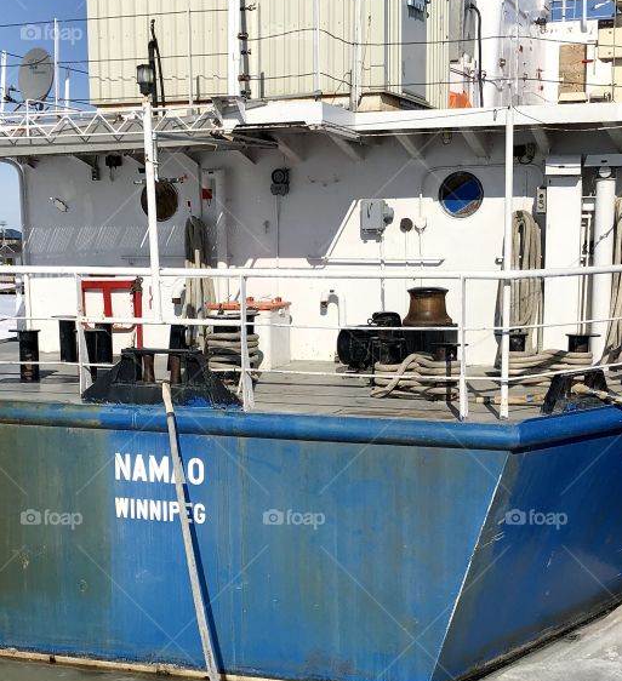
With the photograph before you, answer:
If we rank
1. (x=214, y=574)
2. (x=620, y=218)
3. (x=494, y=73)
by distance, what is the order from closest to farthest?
(x=214, y=574) < (x=620, y=218) < (x=494, y=73)

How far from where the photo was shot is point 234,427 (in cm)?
720

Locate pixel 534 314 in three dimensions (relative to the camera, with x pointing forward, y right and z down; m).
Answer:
(9.08, 1.98, -0.24)

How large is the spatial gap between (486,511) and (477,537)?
20 centimetres

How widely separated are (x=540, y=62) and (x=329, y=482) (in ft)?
22.8

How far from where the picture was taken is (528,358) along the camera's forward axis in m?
7.82

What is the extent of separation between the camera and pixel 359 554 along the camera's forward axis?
7.24m

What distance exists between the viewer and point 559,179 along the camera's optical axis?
9.03 metres

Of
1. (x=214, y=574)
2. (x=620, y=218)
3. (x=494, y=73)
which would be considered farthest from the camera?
(x=494, y=73)

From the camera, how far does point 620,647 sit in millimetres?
8355

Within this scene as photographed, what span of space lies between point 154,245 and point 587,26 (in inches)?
294

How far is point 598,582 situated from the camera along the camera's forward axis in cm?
840

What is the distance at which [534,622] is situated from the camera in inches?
314

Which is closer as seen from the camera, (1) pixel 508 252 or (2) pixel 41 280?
(1) pixel 508 252

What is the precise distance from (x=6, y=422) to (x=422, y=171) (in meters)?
4.32

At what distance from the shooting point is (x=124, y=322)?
22.0ft

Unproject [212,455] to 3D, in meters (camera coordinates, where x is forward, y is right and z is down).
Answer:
(7.32, -0.71, 0.83)

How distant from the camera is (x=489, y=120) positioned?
8427mm

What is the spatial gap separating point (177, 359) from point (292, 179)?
2516mm

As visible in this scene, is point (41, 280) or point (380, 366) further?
point (41, 280)

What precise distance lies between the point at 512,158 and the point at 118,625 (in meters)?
4.92

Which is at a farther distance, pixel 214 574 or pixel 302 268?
pixel 302 268

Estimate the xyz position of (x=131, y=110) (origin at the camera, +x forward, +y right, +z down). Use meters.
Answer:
(9.07, -1.63, -2.09)
